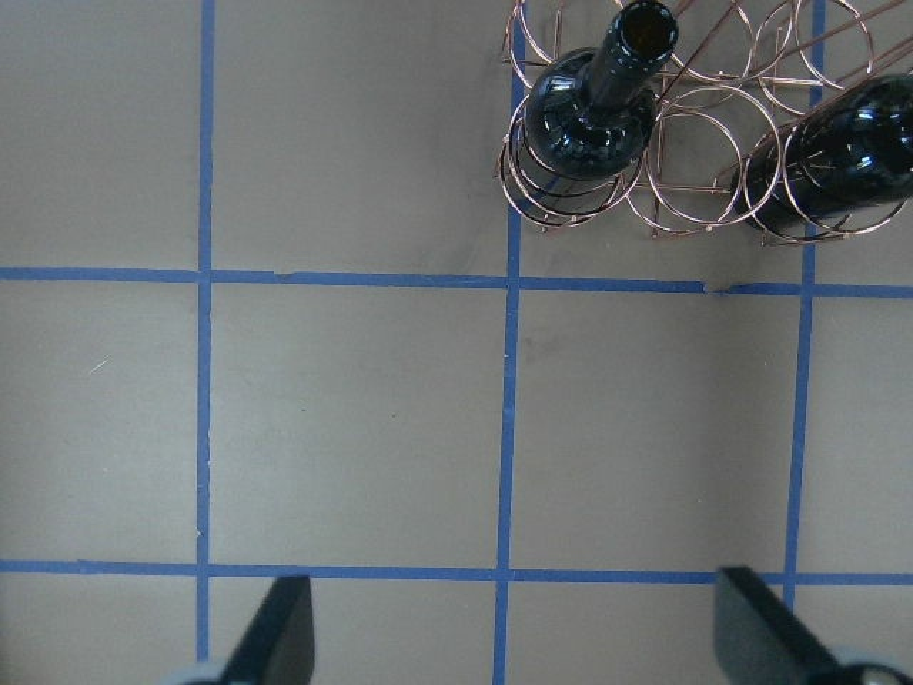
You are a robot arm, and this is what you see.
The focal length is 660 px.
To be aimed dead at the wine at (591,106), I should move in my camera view up.
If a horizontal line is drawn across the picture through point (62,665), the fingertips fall above it.
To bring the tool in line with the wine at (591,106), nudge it right.
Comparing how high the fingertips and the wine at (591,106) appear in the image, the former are lower.
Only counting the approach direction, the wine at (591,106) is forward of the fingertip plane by 19cm.
